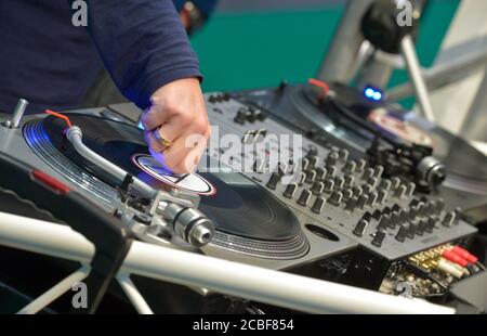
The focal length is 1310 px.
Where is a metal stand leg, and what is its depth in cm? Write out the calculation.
Position in the image: (417, 77)
Opposite edges: (404, 37), (430, 120)
Size in the image = sqrt((430 - 404)^2 + (120 - 37)^2) = 87 px
Physical size ≈ 17.7 cm
Distance = focal length * physical size / size in the image = 1310 * 17.7 / 87 = 266.5 cm
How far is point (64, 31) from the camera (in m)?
1.718
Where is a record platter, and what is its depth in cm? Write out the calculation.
Position in the image: (216, 190)
Opposite edges: (28, 123), (307, 242)
Size in the image = sqrt((307 - 28)^2 + (242 - 123)^2) = 303 px
Physical size ≈ 32.0 cm
Distance = focal length * physical size / size in the image = 1310 * 32.0 / 303 = 138.3 cm
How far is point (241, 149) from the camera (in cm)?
164.2
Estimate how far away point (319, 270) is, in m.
1.406
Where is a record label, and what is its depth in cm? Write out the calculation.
Position in the image: (173, 179)
Opposite edges: (132, 158), (214, 193)
Size in the image = sqrt((214 - 132)^2 + (193 - 158)^2) = 89 px
Physical size ≈ 9.5 cm
Distance = focal length * physical size / size in the image = 1310 * 9.5 / 89 = 139.8 cm
